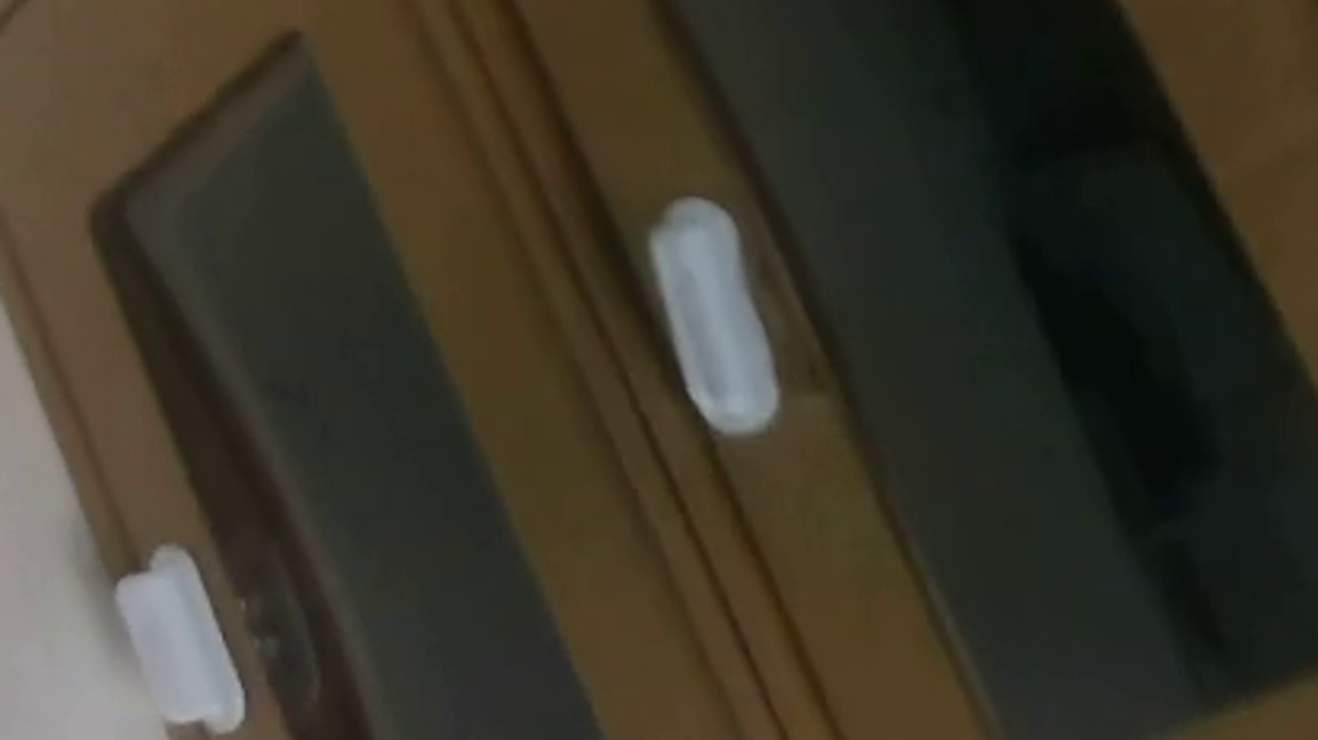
Operator: Hey, how wide's the white handle at (697, 246)? Answer in inches.
Robot: It measures about 0.6 inches.
Operator: how big is the white handle at (697, 246) lengthwise
Answer in inches.
Robot: I'd guess 1.6 inches.
Operator: At what distance from the camera does the white handle at (697, 246) appear? Answer in inches.
Robot: Roughly 12.7 inches from the viewpoint.
